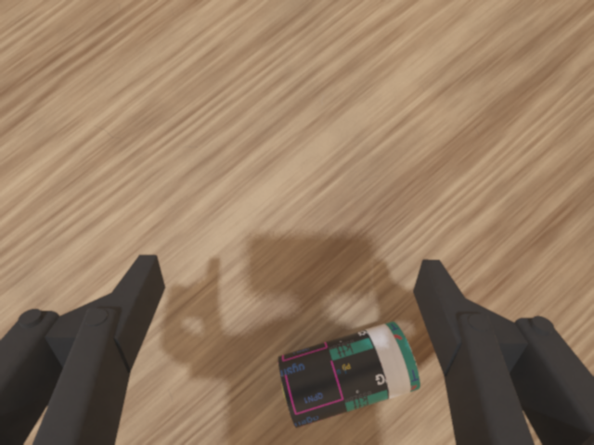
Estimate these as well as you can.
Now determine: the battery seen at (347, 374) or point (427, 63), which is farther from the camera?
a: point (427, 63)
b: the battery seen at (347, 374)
a
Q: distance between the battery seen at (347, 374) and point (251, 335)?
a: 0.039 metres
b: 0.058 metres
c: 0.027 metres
b
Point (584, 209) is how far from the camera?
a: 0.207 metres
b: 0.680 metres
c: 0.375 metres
a
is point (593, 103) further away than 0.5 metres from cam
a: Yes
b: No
b
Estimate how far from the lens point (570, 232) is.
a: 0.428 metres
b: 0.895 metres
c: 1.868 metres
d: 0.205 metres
d
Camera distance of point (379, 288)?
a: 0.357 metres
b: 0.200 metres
b
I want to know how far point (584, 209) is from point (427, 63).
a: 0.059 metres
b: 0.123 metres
b
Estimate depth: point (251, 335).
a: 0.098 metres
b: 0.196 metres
b
